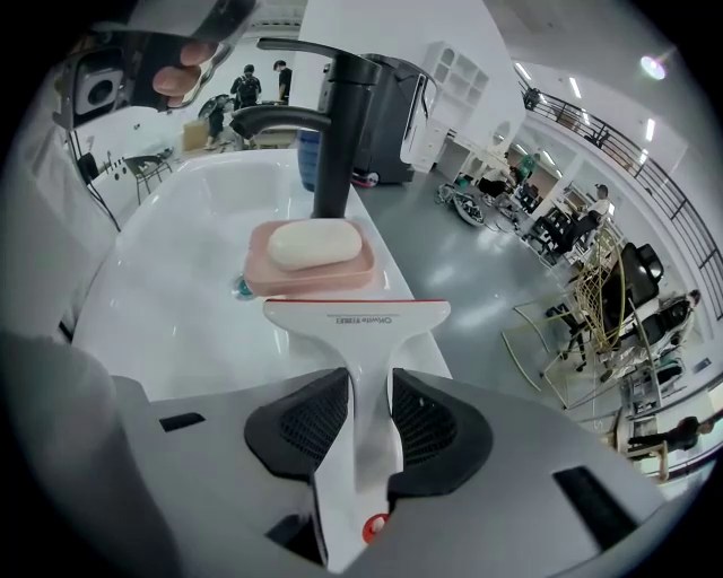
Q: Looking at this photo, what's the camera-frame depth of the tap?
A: Approx. 12.1 cm.
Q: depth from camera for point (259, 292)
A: Approx. 12.8 cm.
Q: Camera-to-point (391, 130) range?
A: Approx. 98.6 cm.
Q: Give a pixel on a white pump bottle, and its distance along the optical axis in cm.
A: No white pump bottle in view.
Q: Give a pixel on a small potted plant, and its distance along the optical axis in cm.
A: Small potted plant not found.
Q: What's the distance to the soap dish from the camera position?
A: Approx. 14.6 cm.
